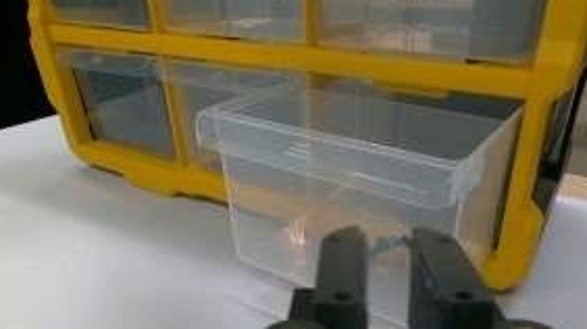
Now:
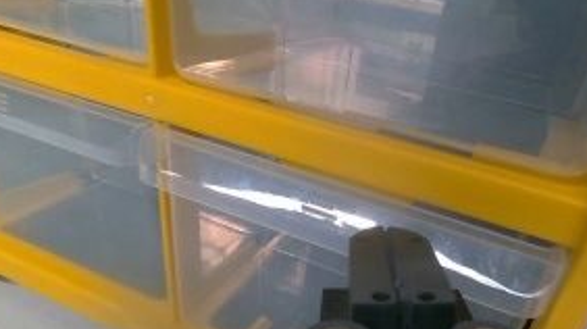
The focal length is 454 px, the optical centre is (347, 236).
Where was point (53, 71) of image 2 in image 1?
[249, 55]
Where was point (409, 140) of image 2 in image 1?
[440, 60]
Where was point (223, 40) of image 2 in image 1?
[341, 25]
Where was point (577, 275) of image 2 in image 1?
[527, 111]
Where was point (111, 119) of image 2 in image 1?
[281, 76]
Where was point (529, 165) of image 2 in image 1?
[500, 61]
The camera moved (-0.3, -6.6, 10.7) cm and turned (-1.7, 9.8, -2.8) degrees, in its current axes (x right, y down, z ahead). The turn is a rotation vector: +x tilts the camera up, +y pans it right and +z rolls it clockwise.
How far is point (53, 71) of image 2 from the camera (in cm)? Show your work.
Match in image 1: (249, 55)
Lens distortion: small
With the camera's turn undone = (249, 55) rotated by (1.7, -9.8, 2.8) degrees = (172, 22)
Disparity in x = 172 − 53 = 119 px
Pixels from centre = 172 − 347 = -175 px
Depth = (focal length × move right − pixels from centre × move ahead) / disparity = (454 × (-0.3) − (-175) × 10.7) / 119 = (-136.2 − (-1872.5)) / 119 = 1736.3 / 119 = 14.6 cm
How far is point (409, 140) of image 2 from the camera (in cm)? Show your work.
Match in image 1: (440, 60)
Lens distortion: small
With the camera's turn undone = (440, 60) rotated by (1.7, -9.8, 2.8) degrees = (370, 51)
Disparity in y = 51 − 140 = -89 px
Pixels from centre = 51 − 236 = -185 px
Depth = (focal length × move down − pixels from centre × move ahead) / disparity = (454 × (-6.6) − (-185) × 10.7) / (-89) = (-2996.4 − (-1979.5)) / (-89) = -1016.9 / (-89) = 11.4 cm
